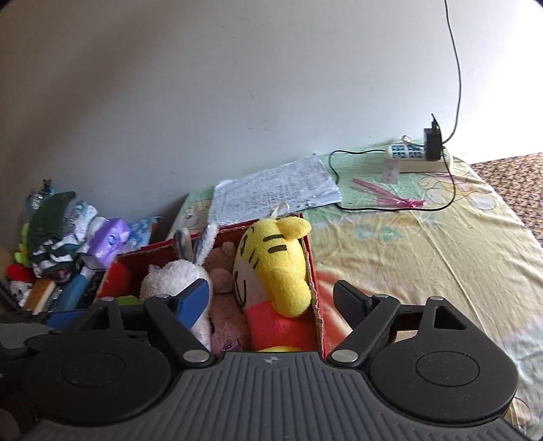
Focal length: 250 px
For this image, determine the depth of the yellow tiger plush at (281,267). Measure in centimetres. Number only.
21.1
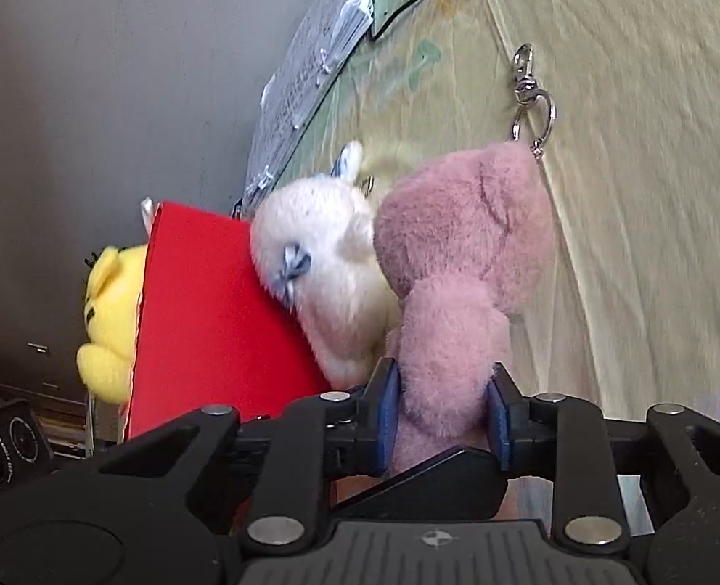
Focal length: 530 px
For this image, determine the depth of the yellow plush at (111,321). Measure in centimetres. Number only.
31.6
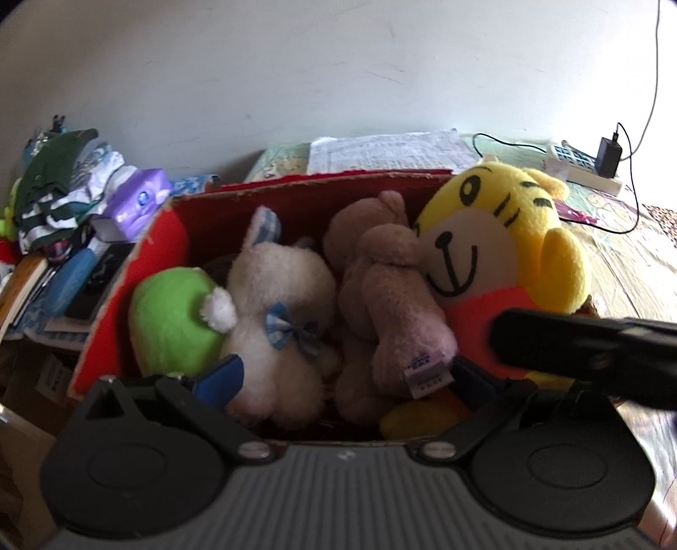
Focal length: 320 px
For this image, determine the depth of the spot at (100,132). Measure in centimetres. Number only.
55.4
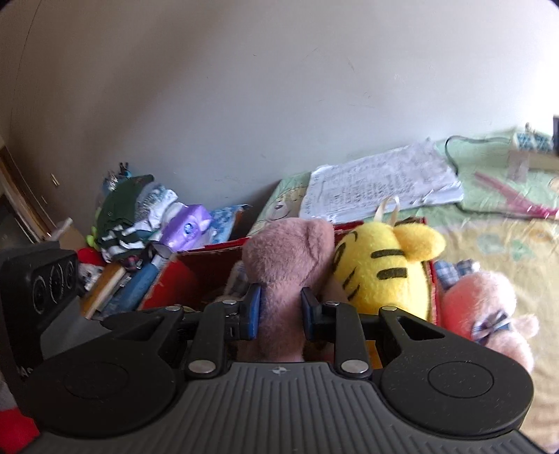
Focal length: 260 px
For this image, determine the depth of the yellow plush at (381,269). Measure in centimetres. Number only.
13.1
